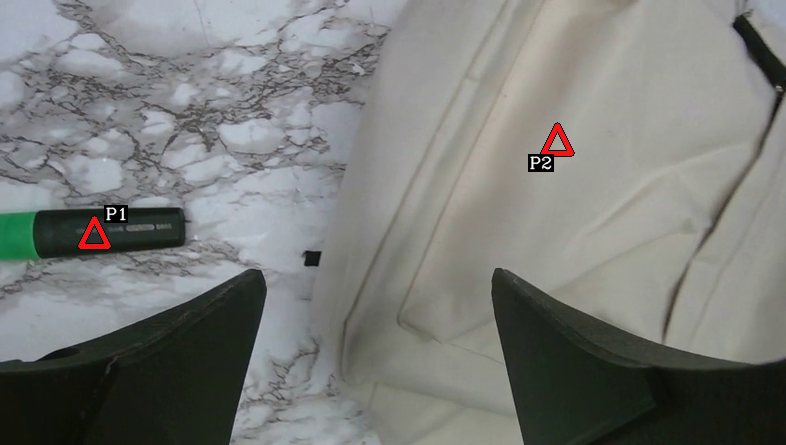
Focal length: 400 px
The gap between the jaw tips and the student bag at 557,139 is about 12.3 cm.
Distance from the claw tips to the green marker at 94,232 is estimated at 18.2 cm.
